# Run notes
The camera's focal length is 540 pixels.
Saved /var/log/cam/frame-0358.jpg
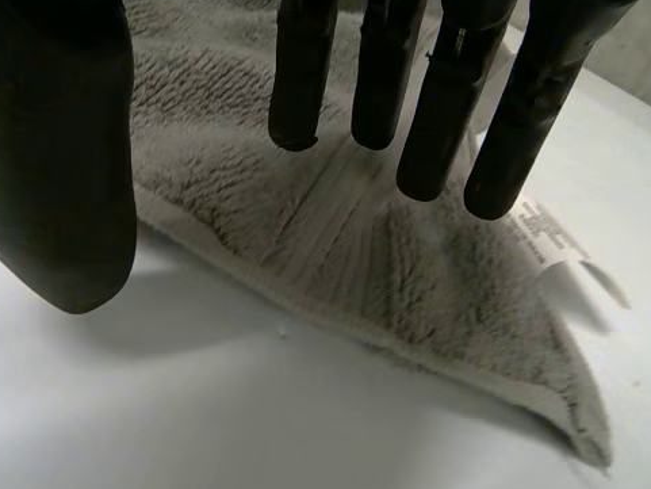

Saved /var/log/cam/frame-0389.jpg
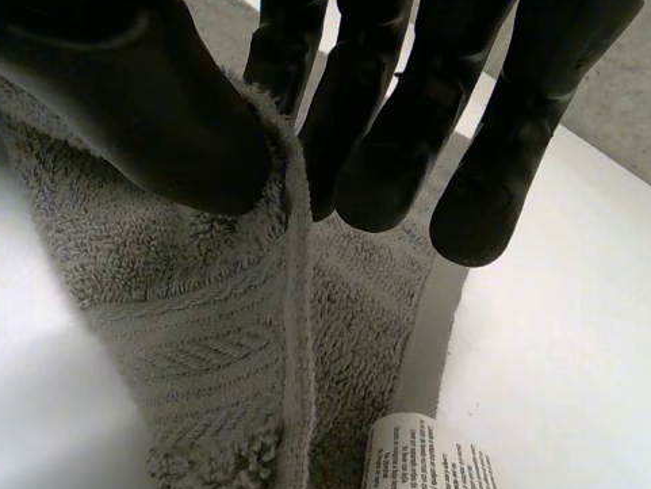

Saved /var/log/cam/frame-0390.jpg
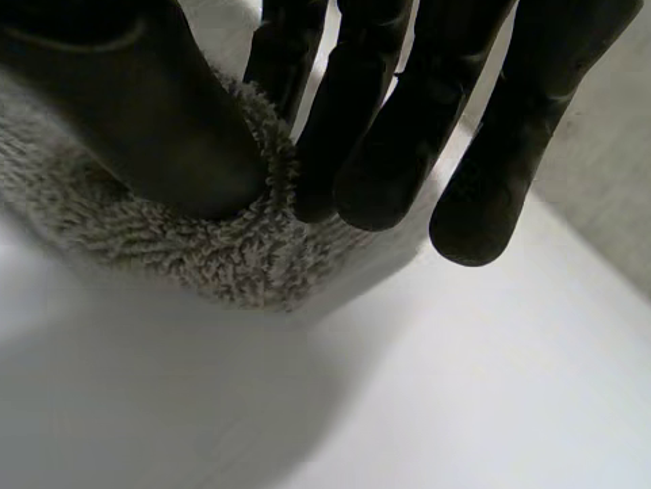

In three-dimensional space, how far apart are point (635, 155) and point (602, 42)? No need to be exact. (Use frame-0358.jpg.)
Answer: 207mm
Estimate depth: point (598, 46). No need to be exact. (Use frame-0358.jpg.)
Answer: 642mm
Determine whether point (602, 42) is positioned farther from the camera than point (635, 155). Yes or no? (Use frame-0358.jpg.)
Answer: yes
